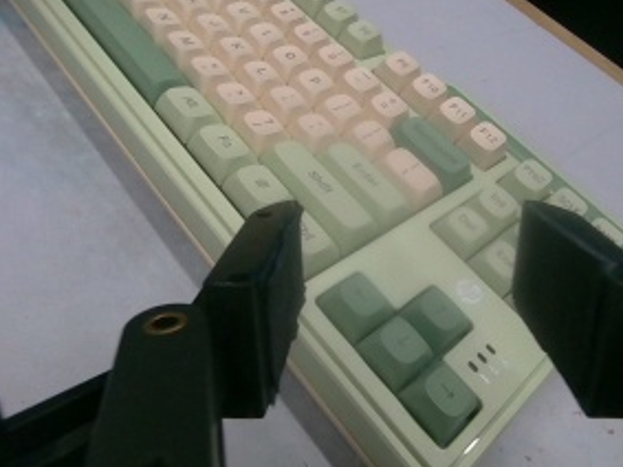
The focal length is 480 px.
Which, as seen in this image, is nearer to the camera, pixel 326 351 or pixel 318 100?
pixel 326 351

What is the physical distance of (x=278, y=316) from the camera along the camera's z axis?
8.1 centimetres

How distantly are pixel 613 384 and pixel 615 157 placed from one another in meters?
0.287

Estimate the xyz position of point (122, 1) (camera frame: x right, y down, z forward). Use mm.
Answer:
(-84, -104, 223)

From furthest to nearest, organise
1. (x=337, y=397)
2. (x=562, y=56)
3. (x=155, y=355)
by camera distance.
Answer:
(x=562, y=56)
(x=337, y=397)
(x=155, y=355)

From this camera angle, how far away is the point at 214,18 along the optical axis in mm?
224

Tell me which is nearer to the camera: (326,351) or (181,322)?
(181,322)

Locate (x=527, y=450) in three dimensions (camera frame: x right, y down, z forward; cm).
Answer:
(7.5, 7.6, 15.9)

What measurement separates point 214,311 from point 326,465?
9.2 cm

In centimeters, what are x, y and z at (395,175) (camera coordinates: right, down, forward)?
(3.3, -2.3, 18.6)

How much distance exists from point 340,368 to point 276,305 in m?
0.070

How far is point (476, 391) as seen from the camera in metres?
0.143

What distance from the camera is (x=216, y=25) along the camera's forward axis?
22.2 cm

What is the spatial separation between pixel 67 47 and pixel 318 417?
0.583 feet

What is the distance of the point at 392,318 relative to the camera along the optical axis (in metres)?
0.150

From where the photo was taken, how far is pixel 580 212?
0.185m

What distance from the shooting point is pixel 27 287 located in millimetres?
159

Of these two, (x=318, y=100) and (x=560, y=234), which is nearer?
(x=560, y=234)

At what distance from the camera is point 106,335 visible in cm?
15.5

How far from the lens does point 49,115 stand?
0.206 meters

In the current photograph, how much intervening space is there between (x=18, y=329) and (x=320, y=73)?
14.8cm

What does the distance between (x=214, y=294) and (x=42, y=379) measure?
9.7cm

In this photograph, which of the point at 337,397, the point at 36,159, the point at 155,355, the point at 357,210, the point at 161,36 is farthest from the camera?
the point at 161,36
